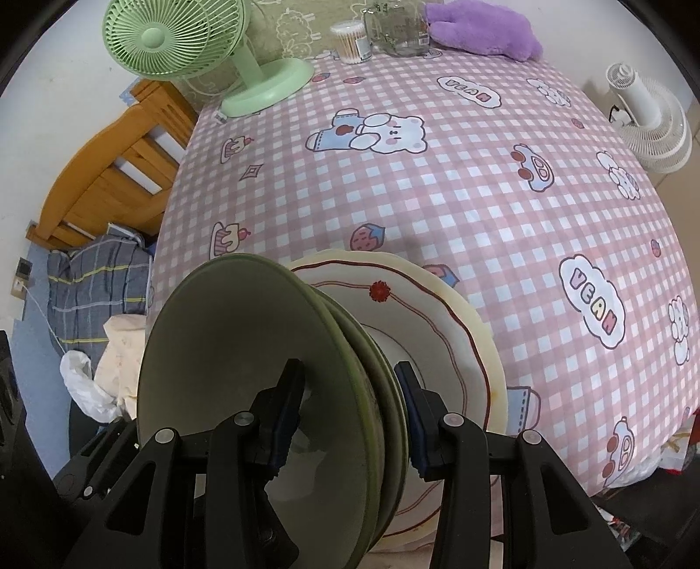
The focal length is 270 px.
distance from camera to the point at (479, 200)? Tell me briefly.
Maybe 20.9 cm.
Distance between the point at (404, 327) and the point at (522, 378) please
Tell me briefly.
Around 10.8 cm.
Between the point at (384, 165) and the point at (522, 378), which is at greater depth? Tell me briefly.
The point at (384, 165), by depth.
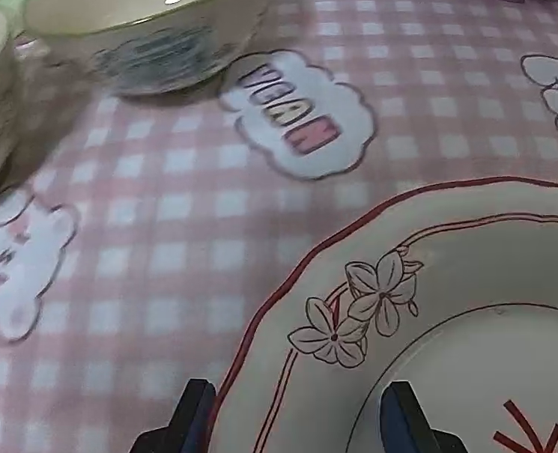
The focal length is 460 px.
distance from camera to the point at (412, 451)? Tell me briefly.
Maybe 8.7 cm.
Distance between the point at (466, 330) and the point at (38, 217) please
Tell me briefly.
Around 18.5 cm.
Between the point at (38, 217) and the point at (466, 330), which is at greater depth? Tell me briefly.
The point at (38, 217), by depth.
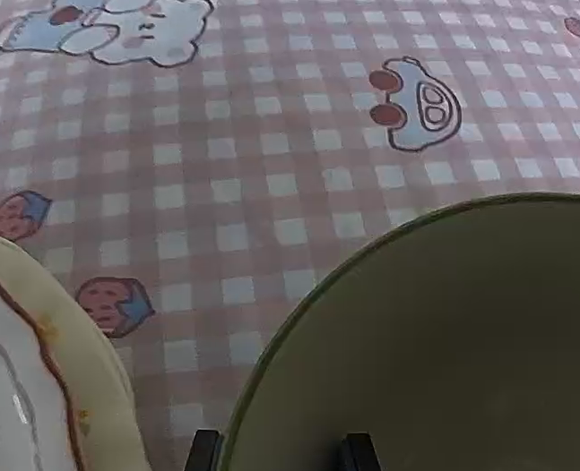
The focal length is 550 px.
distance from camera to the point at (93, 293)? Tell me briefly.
Maybe 20.7 cm.
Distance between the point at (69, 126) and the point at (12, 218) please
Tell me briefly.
Around 5.6 cm.
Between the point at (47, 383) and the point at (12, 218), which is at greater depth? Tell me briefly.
The point at (12, 218), by depth.
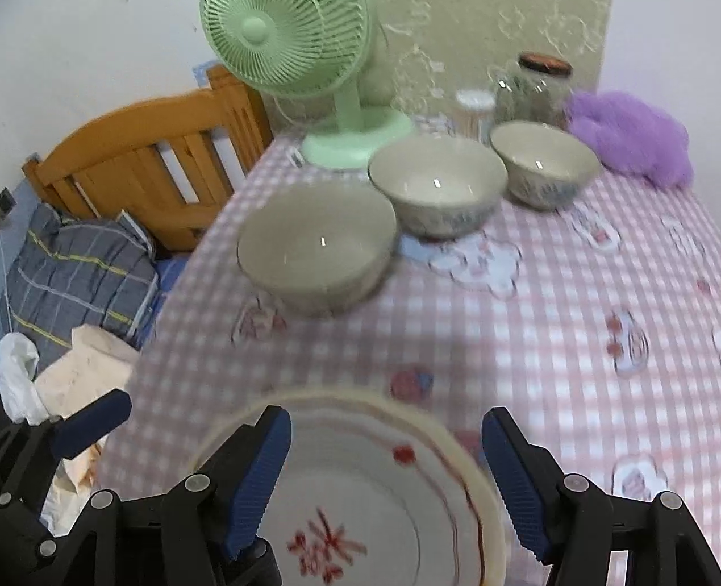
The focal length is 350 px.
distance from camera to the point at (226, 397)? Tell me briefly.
Maybe 26.4 cm.
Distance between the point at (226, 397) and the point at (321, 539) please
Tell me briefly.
Around 14.2 cm.
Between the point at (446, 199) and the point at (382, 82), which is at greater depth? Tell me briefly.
The point at (382, 82), by depth.
